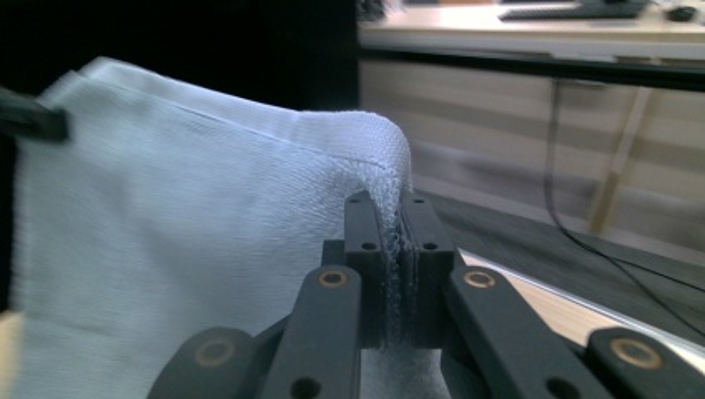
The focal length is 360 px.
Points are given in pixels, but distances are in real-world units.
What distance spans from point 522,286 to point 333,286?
425 mm

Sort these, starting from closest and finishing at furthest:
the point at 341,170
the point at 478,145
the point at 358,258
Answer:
1. the point at 358,258
2. the point at 341,170
3. the point at 478,145

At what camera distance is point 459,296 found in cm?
6.5

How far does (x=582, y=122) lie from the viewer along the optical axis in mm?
1211

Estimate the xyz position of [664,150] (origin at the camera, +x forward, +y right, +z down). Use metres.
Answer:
(1.133, 0.987, -0.154)

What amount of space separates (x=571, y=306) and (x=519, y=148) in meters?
1.14

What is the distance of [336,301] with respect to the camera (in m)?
0.06

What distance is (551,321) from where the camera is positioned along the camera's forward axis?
386 mm

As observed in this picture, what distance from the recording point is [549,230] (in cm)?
145.1

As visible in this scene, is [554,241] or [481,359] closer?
[481,359]

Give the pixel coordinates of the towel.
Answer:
(183, 241)

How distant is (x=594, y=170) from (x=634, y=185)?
0.424ft

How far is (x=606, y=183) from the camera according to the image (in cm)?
127.4

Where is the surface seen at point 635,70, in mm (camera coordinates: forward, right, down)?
(735, 582, -263)

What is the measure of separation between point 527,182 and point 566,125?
290 mm

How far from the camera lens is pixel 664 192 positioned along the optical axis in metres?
1.19

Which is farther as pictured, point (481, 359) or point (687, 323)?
point (687, 323)

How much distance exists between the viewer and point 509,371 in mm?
48
